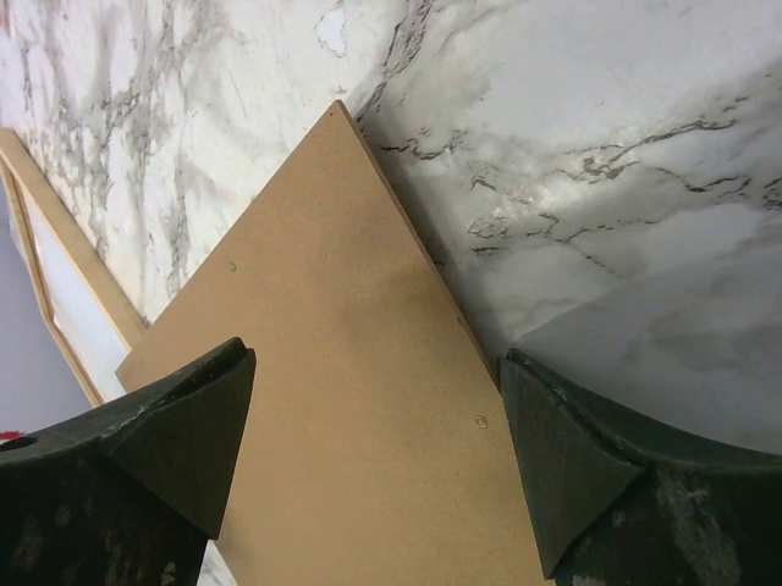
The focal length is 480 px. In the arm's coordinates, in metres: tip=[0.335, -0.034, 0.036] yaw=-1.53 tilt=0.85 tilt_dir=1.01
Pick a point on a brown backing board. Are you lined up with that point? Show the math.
Brown backing board: pixel (373, 481)
Where the gripper would land if lowered straight down: (425, 331)
Offset right in the image ≈ -0.031 m
Offset up in the image ≈ -0.090 m
Image right, in the arm's axes = (cos(yaw), sin(yaw)) = (cos(-1.53), sin(-1.53)) = (0.041, -0.999)
Image up, in the arm's axes = (-sin(yaw), cos(yaw)) = (0.999, 0.041)
Move = offset right × image right + offset up × image up = -0.031 × (0.041, -0.999) + (-0.090) × (0.999, 0.041) = (-0.091, 0.027) m
Target = tip + move = (0.335, -0.034) + (-0.091, 0.027) = (0.244, -0.007) m
Distance to move = √((-0.091)² + 0.027²) = 0.095 m
Lined up (within 0.02 m)? 0.095 ≥ 0.02, so no
